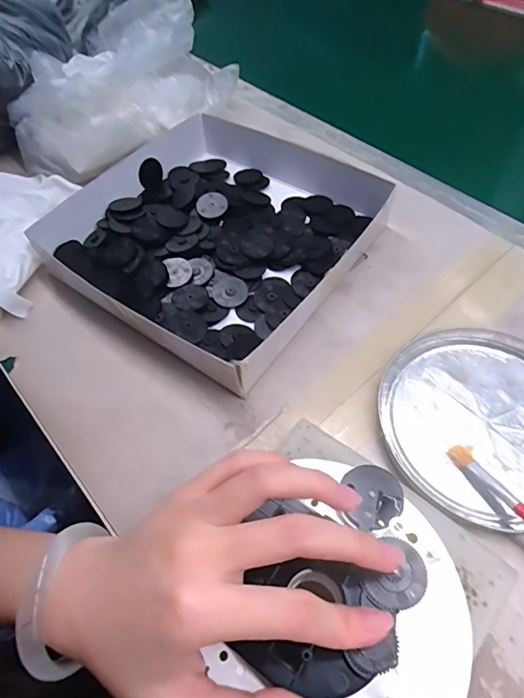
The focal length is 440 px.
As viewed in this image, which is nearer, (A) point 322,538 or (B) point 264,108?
(A) point 322,538

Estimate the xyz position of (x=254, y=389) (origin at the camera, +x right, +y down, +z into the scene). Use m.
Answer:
(-0.005, 0.027, 0.291)

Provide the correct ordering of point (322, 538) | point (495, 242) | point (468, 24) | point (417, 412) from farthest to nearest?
point (468, 24) > point (495, 242) > point (417, 412) > point (322, 538)

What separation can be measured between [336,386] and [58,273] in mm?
241

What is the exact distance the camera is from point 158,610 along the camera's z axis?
0.149 m

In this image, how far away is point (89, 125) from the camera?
0.383 meters

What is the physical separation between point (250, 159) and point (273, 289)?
160 mm

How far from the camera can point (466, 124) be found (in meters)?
0.853

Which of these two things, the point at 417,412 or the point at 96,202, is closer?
the point at 417,412

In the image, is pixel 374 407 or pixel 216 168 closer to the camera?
pixel 374 407

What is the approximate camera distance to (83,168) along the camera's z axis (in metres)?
0.400

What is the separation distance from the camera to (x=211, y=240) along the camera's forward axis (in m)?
0.356

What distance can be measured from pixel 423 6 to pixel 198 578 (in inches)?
35.97

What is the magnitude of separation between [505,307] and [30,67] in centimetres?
46.9

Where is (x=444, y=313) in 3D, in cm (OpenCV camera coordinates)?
(13.2, -2.5, 31.7)

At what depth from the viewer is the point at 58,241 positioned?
351mm

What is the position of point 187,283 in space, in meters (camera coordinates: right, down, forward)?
(-0.057, -0.050, 0.334)

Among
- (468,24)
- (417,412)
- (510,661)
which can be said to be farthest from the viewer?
(468,24)

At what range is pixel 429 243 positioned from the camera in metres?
0.354

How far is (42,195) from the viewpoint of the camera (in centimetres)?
37.6

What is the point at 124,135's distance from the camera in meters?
0.378

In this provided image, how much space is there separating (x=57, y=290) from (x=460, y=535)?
0.330 metres

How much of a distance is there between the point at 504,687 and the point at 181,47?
1.677 feet
